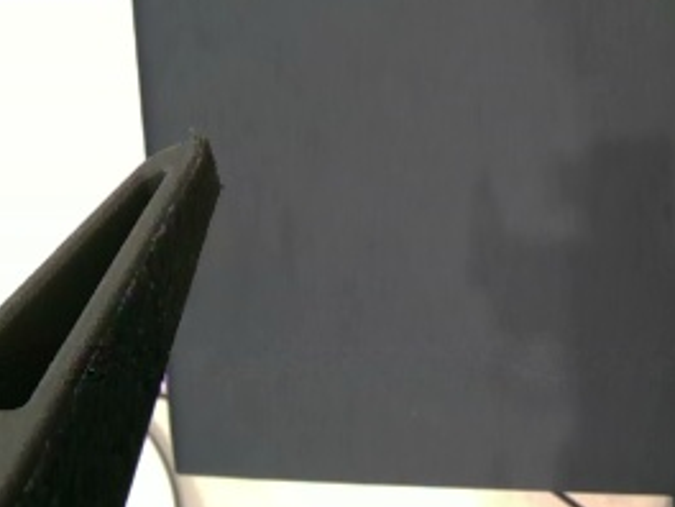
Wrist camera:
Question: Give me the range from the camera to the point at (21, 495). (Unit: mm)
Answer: It's roughly 76 millimeters from the lens.

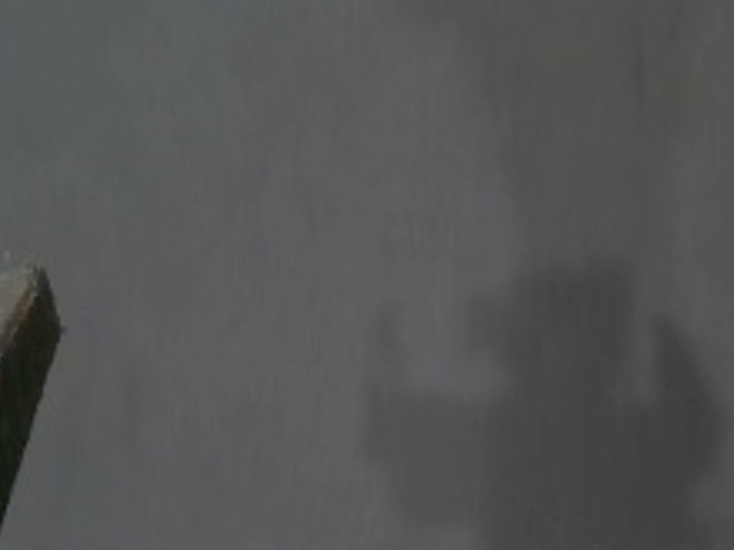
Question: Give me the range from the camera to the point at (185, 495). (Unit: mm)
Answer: It's roughly 440 millimeters from the lens.

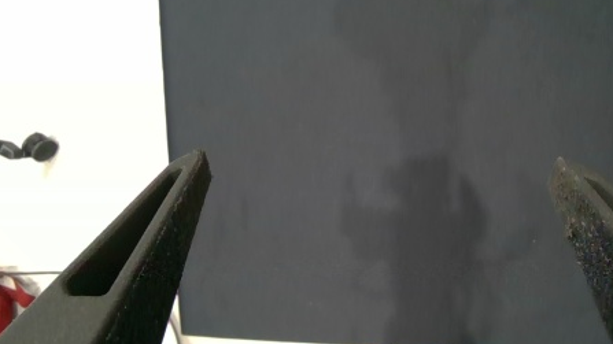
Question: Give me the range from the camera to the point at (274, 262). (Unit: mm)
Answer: It's roughly 449 millimeters from the lens.

